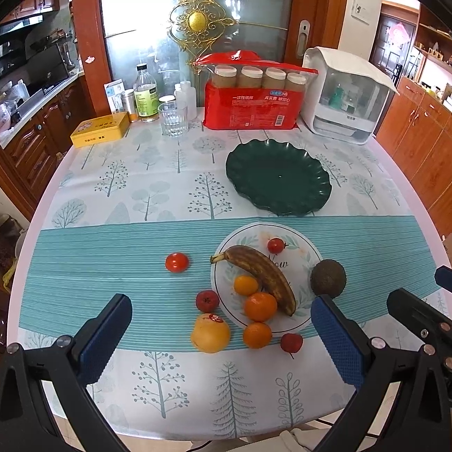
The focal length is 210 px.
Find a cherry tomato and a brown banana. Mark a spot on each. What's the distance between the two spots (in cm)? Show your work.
Cherry tomato: at (176, 261), depth: about 32.0 cm
Brown banana: at (250, 259), depth: about 32.2 cm
Difference across the image: about 11.2 cm
Depth difference = 32.2 - 32.0 = 0.2 cm
Straight-line distance = sqrt(difference across the image^2 + depth difference^2) = sqrt(11.2^2 + 0.2^2) = 11.2 cm
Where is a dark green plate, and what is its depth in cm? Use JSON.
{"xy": [282, 181], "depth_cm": 45.0}
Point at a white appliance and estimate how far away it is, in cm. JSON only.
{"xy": [342, 105], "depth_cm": 48.6}
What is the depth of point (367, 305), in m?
0.308
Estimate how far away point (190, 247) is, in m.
0.364
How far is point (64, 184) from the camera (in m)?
0.447
